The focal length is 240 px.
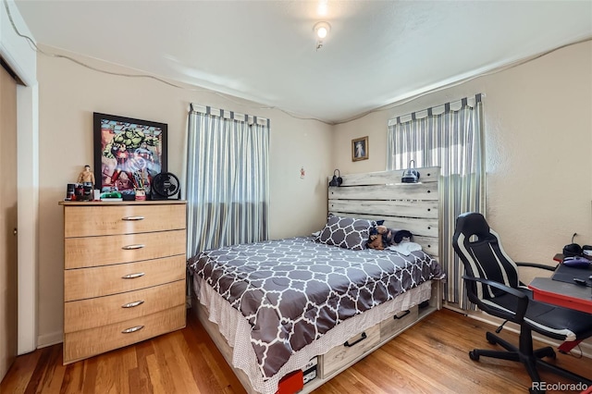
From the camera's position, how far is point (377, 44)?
6.23ft

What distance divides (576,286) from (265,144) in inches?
110

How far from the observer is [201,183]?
2604 mm

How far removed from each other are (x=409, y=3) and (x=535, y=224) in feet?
6.80

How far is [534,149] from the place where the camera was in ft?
6.89

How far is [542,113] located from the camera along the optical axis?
2059mm

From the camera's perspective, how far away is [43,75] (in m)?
1.92

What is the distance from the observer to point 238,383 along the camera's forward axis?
1.59 metres

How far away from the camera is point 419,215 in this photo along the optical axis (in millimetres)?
2648

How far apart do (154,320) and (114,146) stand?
1.55 meters

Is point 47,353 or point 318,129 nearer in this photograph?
point 47,353

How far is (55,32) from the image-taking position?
1781mm

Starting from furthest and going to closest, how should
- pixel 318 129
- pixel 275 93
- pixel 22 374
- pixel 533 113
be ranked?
pixel 318 129
pixel 275 93
pixel 533 113
pixel 22 374

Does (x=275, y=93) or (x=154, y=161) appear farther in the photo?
(x=275, y=93)

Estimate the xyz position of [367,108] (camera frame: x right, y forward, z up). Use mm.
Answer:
(973, 3291, 1199)

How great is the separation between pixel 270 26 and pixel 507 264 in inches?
101

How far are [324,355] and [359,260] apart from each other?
830mm

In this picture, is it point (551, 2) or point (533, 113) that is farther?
point (533, 113)

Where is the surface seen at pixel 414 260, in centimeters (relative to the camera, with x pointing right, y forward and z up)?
(112, 229, -60)

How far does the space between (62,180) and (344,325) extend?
2492 mm

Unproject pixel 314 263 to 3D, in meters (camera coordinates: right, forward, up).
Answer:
(0.16, 2.07, -0.57)

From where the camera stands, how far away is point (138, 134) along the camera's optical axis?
2271mm

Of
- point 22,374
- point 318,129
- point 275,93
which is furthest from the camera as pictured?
point 318,129
